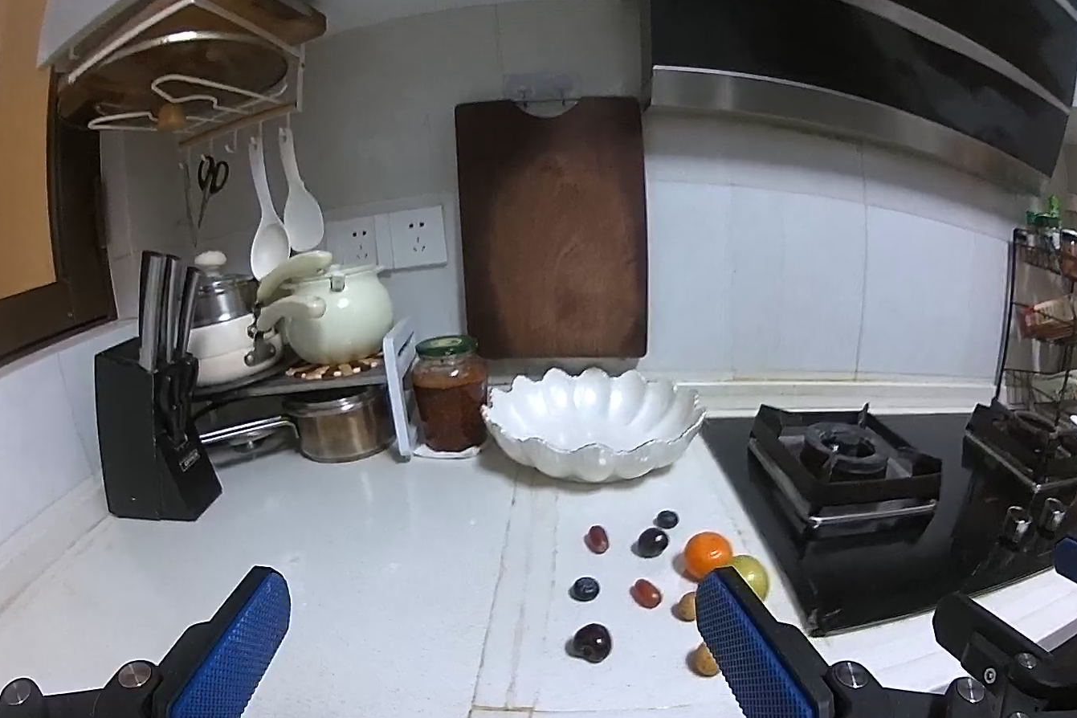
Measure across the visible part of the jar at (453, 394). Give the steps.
Physical size ≈ 9.3 cm
Opposite edges: (415, 398), (486, 392)
Apparent size = √((486 − 415)² + (398 − 392)²) = 71 px
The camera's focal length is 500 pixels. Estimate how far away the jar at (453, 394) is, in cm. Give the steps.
Distance from the camera = focal length × physical size / apparent size = 500 × 9.3 / 71 = 65.5 cm
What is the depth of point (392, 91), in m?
0.617
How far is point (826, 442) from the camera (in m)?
0.519
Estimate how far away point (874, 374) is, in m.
0.688
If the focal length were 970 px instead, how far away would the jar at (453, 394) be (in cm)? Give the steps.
Distance from the camera = focal length × physical size / apparent size = 970 × 9.3 / 71 = 127.1 cm
